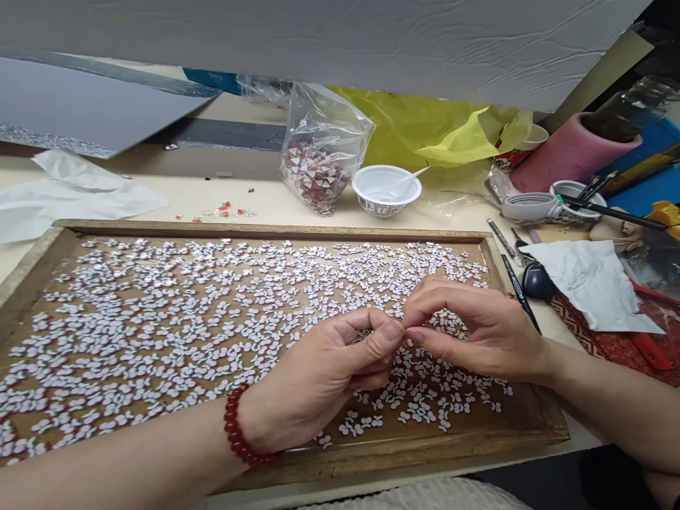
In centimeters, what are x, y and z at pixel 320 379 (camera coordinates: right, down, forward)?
(-1.0, 9.8, 13.8)

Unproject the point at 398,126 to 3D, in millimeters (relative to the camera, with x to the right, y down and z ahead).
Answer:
(71, -208, 262)

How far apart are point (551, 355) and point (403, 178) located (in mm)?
276

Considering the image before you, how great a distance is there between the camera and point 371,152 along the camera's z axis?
33.1cm

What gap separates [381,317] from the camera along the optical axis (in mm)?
177

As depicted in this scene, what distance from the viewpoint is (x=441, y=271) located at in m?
0.259

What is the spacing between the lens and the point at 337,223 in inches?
12.01

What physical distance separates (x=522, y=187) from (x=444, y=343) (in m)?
0.386

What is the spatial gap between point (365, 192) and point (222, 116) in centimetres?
32.2

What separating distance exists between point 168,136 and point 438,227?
43.3 cm

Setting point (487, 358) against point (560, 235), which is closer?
point (487, 358)

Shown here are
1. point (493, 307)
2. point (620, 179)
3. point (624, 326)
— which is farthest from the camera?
point (620, 179)

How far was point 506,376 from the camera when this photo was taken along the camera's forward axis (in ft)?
0.415

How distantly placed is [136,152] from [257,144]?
6.05 inches

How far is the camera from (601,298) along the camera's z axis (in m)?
0.211

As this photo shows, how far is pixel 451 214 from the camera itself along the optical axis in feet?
1.017

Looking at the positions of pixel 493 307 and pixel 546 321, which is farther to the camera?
pixel 546 321

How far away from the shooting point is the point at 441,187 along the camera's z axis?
0.334 meters

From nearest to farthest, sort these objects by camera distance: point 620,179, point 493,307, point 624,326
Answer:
point 493,307
point 624,326
point 620,179

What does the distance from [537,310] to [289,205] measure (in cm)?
36.5

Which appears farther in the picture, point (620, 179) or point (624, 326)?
point (620, 179)

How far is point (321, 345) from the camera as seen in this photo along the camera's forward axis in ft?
0.529

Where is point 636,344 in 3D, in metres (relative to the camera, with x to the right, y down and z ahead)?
(0.327, 0.133, 0.191)
